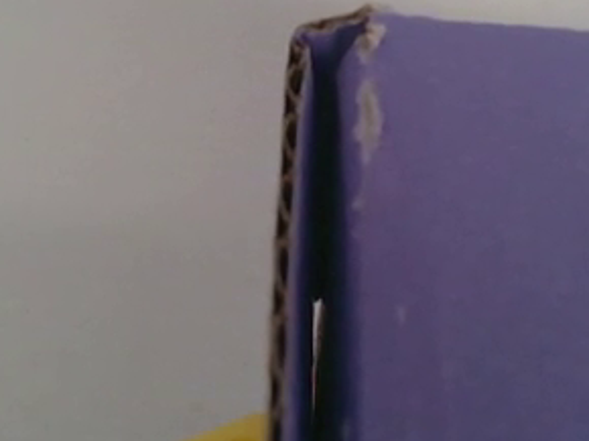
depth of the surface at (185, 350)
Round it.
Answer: 8 inches
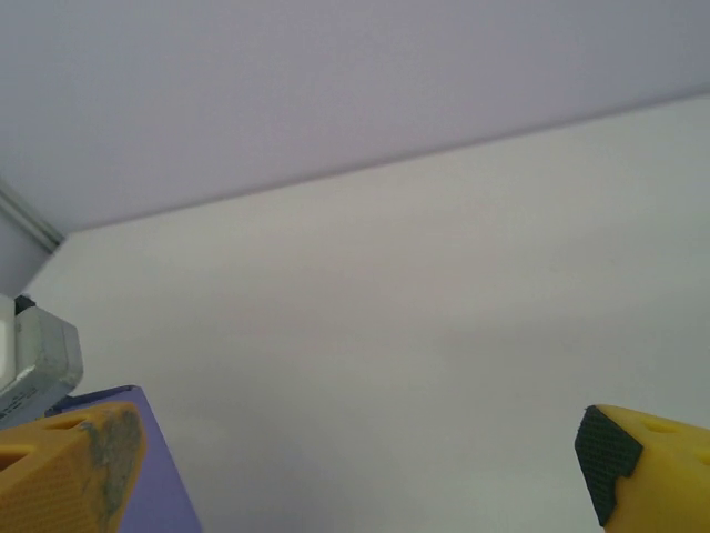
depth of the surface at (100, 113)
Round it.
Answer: 24 inches
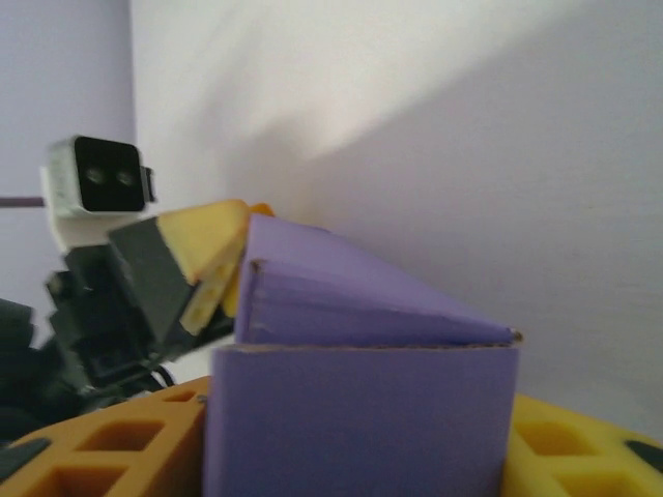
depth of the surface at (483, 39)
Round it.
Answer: 5 inches
